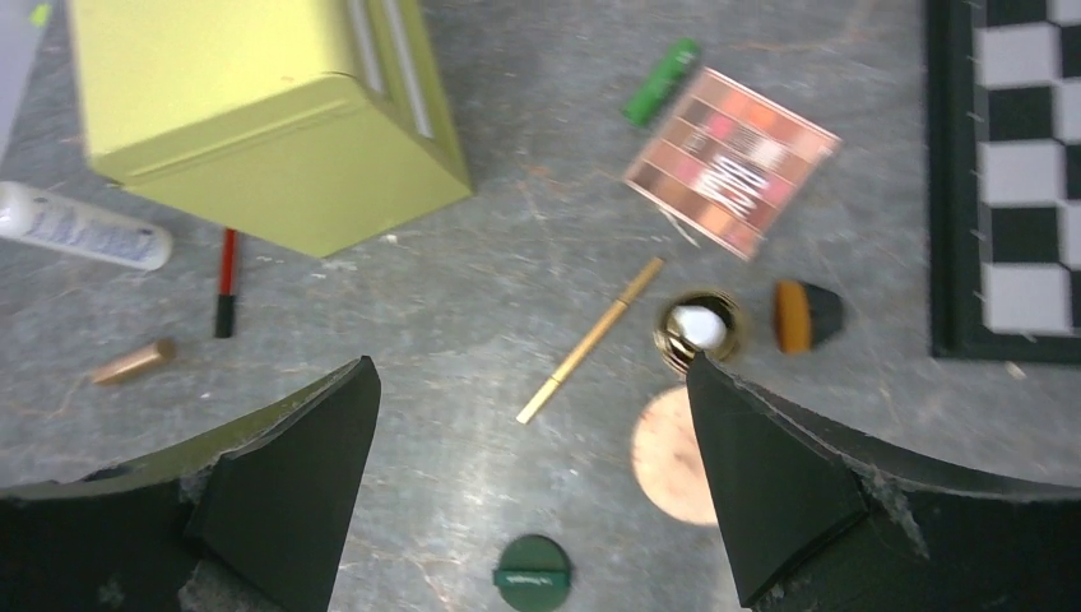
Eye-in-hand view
the eyeshadow palette near (733, 153) width (real) ... 102 mm
more remote of the red-black pencil and the eyeshadow palette near (733, 153) ... The red-black pencil
